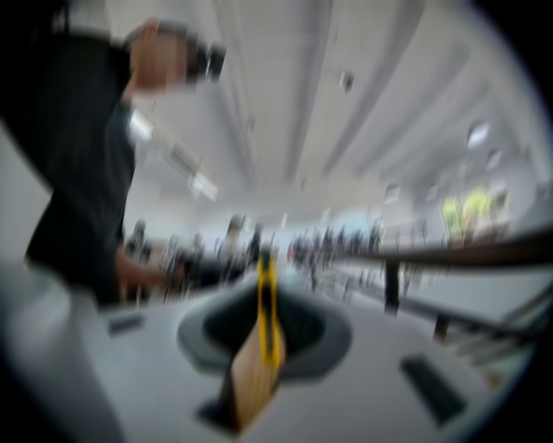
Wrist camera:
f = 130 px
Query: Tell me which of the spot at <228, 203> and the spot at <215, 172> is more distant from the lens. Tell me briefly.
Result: It would be the spot at <228, 203>.
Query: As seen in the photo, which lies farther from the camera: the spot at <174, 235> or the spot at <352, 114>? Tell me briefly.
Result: The spot at <174, 235> is further.
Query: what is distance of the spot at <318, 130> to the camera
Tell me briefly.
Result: Its depth is about 2.75 m.
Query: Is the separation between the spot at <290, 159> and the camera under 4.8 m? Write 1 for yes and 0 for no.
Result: 1
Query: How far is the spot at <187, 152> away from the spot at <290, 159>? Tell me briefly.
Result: Just about 2.83 m.
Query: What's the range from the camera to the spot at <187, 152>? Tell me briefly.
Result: That's 2.61 m.
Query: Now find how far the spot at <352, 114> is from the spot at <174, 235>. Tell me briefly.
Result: About 5.94 m apart.
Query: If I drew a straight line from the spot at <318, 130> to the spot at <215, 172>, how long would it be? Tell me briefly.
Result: Around 3.05 m.
